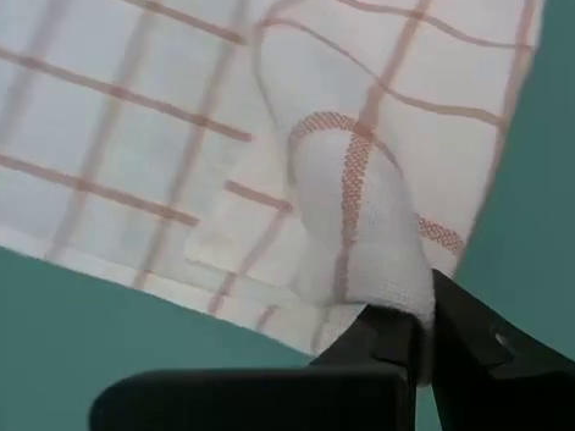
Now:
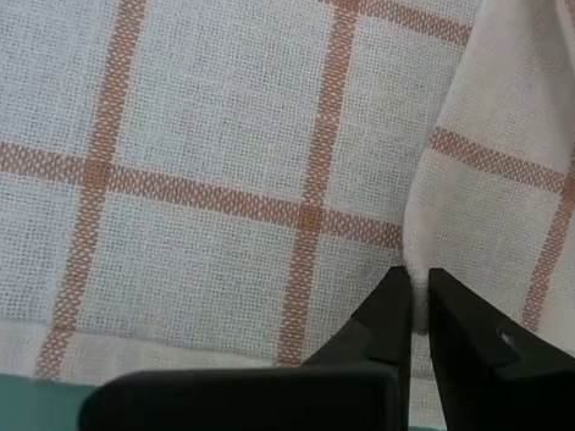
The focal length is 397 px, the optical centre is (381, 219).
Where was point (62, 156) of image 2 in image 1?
[69, 178]
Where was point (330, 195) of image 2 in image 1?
[179, 204]
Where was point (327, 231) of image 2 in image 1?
[175, 219]
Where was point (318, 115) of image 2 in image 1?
[178, 169]
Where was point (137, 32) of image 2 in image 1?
[106, 129]
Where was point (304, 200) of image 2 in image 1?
[167, 205]
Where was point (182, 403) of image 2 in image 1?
on the gripper
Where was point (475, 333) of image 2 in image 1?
on the gripper
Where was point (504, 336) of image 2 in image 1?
on the gripper
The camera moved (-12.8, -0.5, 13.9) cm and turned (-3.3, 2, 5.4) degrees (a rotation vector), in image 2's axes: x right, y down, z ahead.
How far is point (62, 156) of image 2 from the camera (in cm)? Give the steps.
Same point in image 1: (69, 178)
Lens distortion: small
With the camera's turn undone = (69, 178) rotated by (3.3, -2, -5.4) degrees = (40, 185)
Shift in y = 185 − 156 = 29 px
Pixels from centre = 185 − 219 = -34 px
Depth = (focal length × move down − pixels from centre × move ahead) ÷ shift = (397 × (-0.5) − (-34) × 13.9) ÷ 29 = (-198.5 − (-472.6)) ÷ 29 = 274.1 ÷ 29 = 9.5 cm
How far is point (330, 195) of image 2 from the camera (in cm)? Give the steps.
Same point in image 1: (179, 204)
Lens distortion: small
With the camera's turn undone = (179, 204) rotated by (3.3, -2, -5.4) degrees = (159, 201)
Shift in x = 159 − 330 = -171 px
Pixels from centre = 159 − 381 = -222 px
Depth = (focal length × move right − pixels from centre × move ahead) ÷ shift = (397 × (-12.8) − (-222) × 13.9) ÷ (-171) = (-5081.6 − (-3085.8)) ÷ (-171) = -1995.8 ÷ (-171) = 11.7 cm
